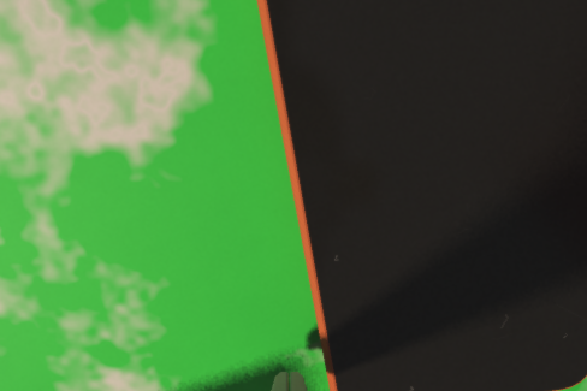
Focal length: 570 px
the point at column 54, row 45 distance along gripper axis = 0.8 cm
end effector lateral offset to the phone = 3.2 cm to the right
TCP aim correction toward the point at column 54, row 45 = 5.1 cm to the left; 8.5 cm up
